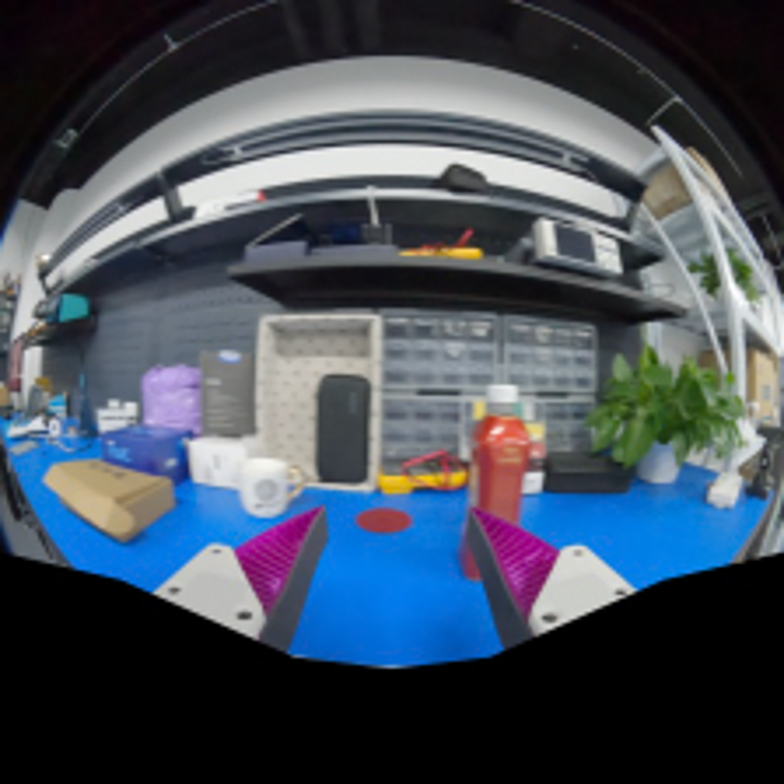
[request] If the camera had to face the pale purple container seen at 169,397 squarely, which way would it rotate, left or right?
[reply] Left
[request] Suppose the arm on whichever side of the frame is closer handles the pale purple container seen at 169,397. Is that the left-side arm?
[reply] Yes
